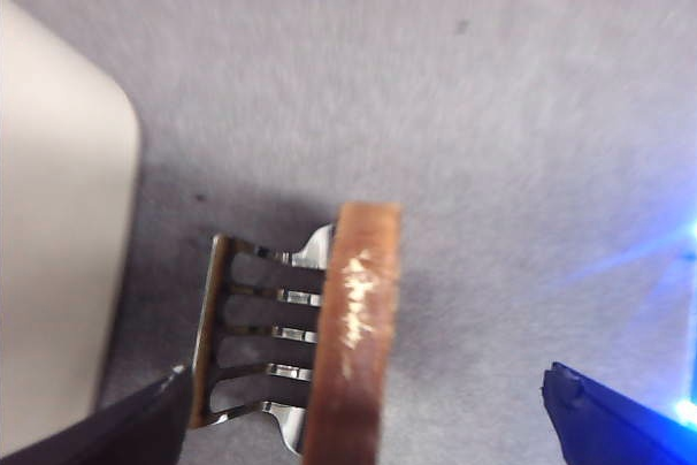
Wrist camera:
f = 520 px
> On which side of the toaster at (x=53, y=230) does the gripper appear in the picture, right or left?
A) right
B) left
A
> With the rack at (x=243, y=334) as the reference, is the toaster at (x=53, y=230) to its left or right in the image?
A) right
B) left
B
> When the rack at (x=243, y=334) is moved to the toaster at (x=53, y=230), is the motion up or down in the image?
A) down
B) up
B
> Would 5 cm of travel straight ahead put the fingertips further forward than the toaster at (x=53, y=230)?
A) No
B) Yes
A
